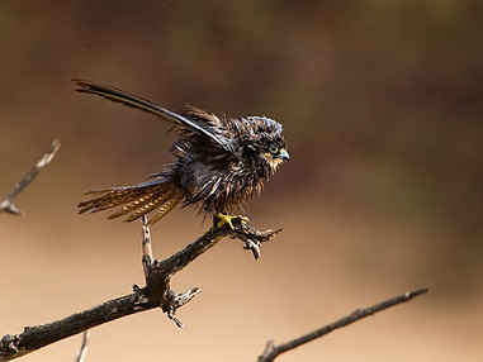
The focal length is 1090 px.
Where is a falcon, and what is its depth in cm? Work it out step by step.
Pixel: (195, 166)
Edges: (86, 194), (287, 153)
Size in the image = √((287 - 86)² + (194 - 153)²) = 205 px
Real size ≈ 25.7 cm
Depth = focal length · real size / size in the image = 1090 · 25.7 / 205 = 136.6 cm
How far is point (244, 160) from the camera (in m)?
1.37
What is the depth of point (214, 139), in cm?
134.6
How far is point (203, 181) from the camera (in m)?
1.37
